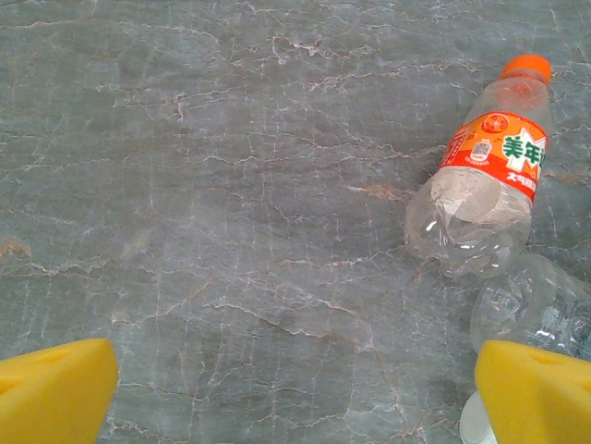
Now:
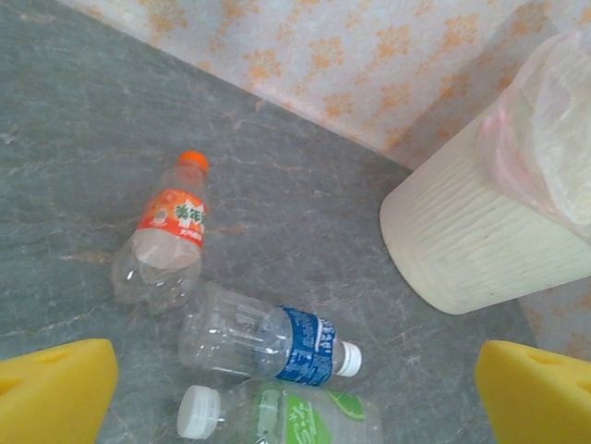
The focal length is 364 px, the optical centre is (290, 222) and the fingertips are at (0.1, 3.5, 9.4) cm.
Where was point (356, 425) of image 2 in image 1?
out of view
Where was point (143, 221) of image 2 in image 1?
[454, 155]
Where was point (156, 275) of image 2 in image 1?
[466, 233]
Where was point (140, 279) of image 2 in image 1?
[444, 235]
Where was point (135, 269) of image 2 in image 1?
[439, 220]
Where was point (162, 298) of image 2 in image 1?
[467, 263]
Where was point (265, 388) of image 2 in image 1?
out of view
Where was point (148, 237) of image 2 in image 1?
[462, 179]
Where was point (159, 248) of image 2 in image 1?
[475, 196]
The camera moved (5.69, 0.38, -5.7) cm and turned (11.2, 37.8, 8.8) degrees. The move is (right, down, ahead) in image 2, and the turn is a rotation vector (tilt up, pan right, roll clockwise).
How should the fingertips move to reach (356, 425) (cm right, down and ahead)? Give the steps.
Same point in image 1: out of view, so can't triangulate
Estimated depth ≈ 28.0 cm
Right of the camera = (x - centre x) * depth / focal length = (356 - 290) * 28.0 / 364 = 5.1 cm
Down from the camera = (y - centre y) * depth / focal length = (425 - 222) * 28.0 / 364 = 15.6 cm
Offset = (right, down, depth) - fingertips = (5.1, 15.6, 28.0) - (0.1, 3.5, 9.4) = (5.0, 12.1, 18.6) cm
Is that point where the fingertips would close? no
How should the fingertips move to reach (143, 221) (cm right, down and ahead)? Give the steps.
Same point in image 1: (454, 155)
Lens distortion: small
Corrected for the turn = (454, 155) rotated by (-11.2, -37.8, -8.8) degrees = (196, 227)
Parallax in x = 196 - 143 = 53 px
Pixels from centre = 196 - 290 = -94 px
Depth = (focal length * move right - pixels from centre * move ahead) / parallax = (364 * 5.69 - (-94) * (-5.7)) / 53 = (2071.16 - 535.8) / 53 = 1535.36 / 53 = 29.0 cm
Right of the camera = (x - centre x) * depth / focal length = (143 - 290) * 29.0 / 364 = -11.7 cm
Down from the camera = (y - centre y) * depth / focal length = (221 - 222) * 29.0 / 364 = -0.1 cm
Offset = (right, down, depth) - fingertips = (-11.7, -0.1, 29.0) - (0.1, 3.5, 9.4) = (-11.8, -3.6, 19.6) cm
Is that point where the fingertips would close? no
